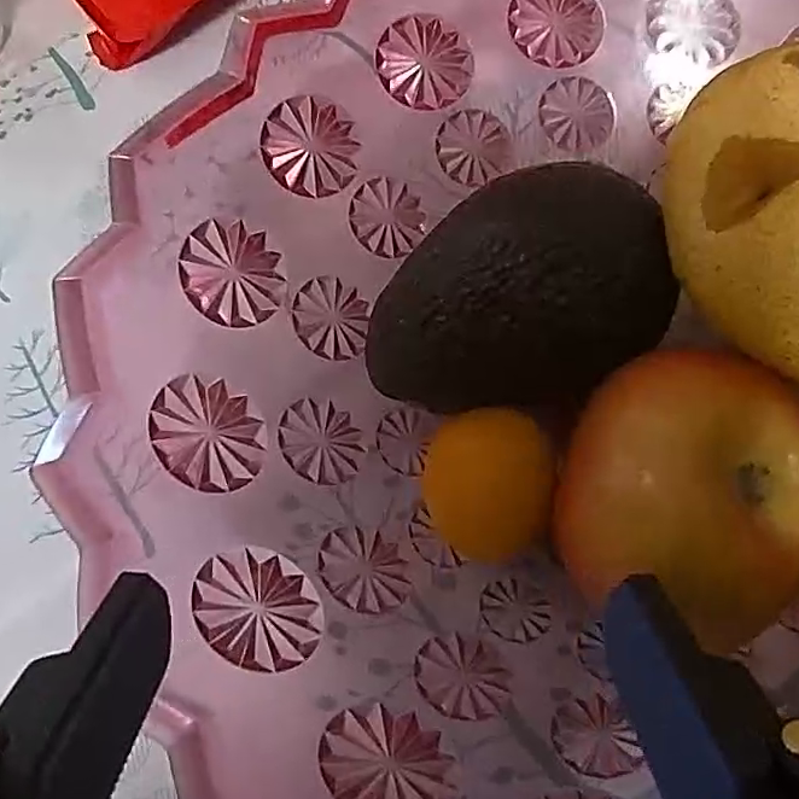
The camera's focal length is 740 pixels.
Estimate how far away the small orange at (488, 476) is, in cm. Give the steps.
Actual span ≈ 3.5 cm
Edge pixels: (488, 409), (488, 563)
Span in the image = 563 − 409 = 154 px
Depth = focal length × actual span / span in the image = 740 × 3.5 / 154 = 16.8 cm
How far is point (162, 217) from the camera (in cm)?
17.7
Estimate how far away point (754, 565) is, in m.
0.128
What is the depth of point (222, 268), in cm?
18.3
